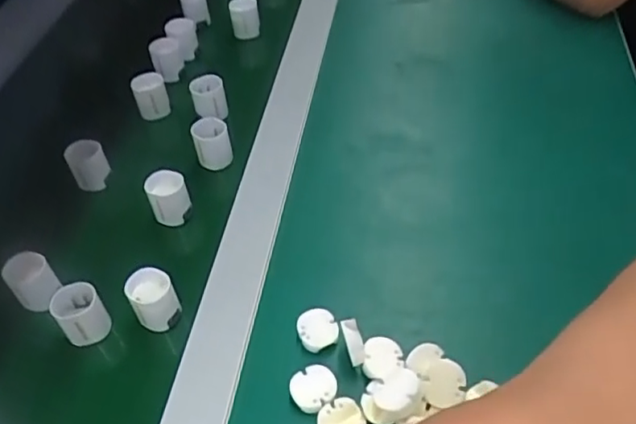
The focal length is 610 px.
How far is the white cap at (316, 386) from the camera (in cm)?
36.9
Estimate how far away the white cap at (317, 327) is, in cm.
39.2
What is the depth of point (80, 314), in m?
0.404
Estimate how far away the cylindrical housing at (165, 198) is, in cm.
48.3
